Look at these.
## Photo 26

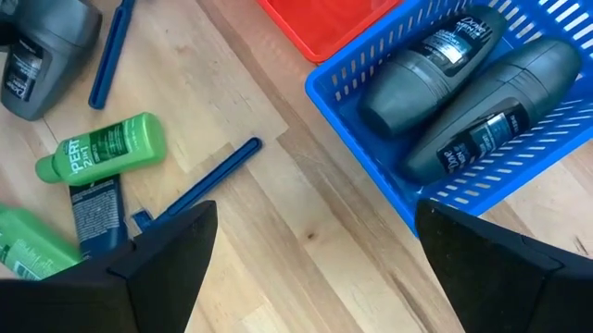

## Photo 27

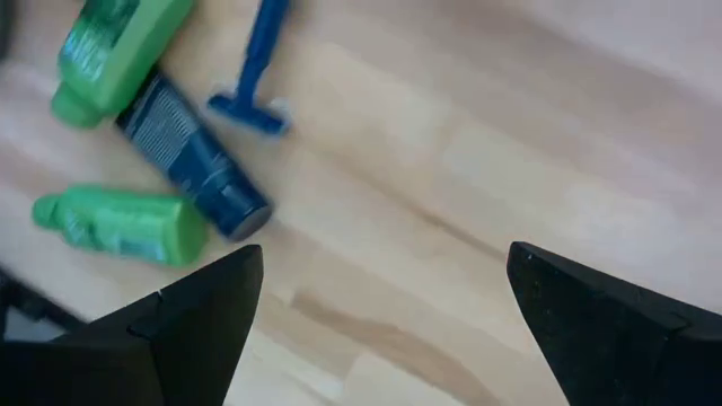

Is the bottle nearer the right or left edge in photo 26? Left
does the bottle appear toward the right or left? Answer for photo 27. Left
